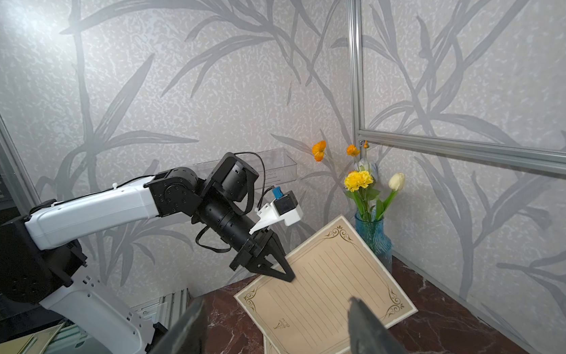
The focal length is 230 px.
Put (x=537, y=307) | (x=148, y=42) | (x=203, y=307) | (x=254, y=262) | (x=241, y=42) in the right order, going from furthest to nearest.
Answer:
(x=241, y=42) → (x=148, y=42) → (x=537, y=307) → (x=254, y=262) → (x=203, y=307)

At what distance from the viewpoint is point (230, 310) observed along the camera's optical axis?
687 mm

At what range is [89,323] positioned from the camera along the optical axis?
37.8cm

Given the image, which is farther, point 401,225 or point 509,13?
point 401,225

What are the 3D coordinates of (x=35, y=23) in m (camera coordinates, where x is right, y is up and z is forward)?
(-0.583, 0.336, 0.519)

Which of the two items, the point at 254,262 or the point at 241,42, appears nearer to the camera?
the point at 254,262

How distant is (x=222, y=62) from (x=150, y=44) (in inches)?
7.47

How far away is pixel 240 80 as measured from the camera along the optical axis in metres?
0.700

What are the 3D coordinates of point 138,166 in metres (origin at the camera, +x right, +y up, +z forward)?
(-0.427, 0.028, 0.663)

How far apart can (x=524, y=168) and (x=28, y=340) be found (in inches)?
53.04

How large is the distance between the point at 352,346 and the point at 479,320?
27.29 inches

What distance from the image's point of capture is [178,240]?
752mm

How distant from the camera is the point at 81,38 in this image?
21.75 inches

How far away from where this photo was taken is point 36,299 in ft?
1.059

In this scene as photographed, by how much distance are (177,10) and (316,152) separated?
0.548 meters

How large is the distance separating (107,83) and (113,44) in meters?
0.092

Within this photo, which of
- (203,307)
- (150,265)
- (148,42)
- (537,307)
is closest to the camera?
(203,307)

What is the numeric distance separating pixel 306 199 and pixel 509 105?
58.7cm

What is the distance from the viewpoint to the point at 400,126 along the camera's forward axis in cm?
70.9

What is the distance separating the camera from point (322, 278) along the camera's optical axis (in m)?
0.400

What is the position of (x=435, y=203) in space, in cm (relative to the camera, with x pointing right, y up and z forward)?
(43.2, -7.2, 66.3)

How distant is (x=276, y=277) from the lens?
40.3 centimetres

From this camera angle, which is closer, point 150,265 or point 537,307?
point 537,307
